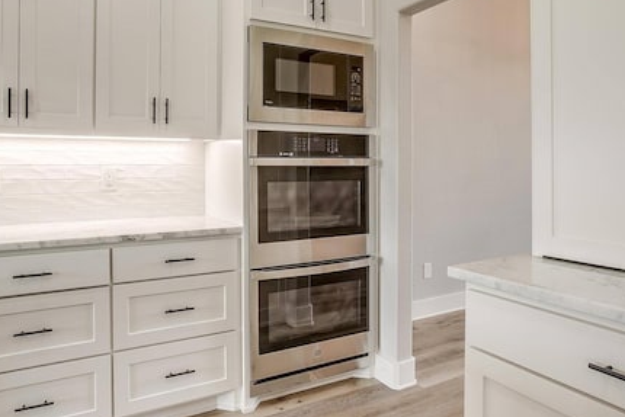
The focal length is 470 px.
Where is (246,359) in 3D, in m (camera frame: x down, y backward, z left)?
(0.77, -2.49, 0.34)

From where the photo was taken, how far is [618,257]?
127 centimetres

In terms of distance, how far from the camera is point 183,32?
2481mm

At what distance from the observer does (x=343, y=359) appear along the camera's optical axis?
2741mm

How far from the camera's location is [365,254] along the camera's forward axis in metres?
2.77

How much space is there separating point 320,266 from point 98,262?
1.10 m

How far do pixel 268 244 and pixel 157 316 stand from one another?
24.6 inches

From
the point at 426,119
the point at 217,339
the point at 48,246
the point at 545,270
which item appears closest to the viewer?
the point at 545,270

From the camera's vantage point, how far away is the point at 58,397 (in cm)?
214

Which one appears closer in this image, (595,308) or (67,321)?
(595,308)

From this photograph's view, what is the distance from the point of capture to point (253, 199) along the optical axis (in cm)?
245

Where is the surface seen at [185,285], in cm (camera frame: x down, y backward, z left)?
(37, -237, 62)

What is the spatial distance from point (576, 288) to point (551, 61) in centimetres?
70

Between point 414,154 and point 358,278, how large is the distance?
4.81 feet

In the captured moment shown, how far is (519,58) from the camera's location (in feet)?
14.2

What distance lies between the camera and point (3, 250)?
1996mm

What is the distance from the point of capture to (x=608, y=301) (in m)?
1.03

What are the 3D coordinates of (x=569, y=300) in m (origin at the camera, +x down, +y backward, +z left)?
(0.21, -1.08, -0.60)

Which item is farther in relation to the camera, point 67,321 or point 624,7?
point 67,321

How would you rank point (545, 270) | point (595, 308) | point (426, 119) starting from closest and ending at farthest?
1. point (595, 308)
2. point (545, 270)
3. point (426, 119)

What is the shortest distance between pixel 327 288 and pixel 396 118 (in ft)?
3.38

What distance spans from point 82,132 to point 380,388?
82.4 inches

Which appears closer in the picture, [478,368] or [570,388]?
[570,388]
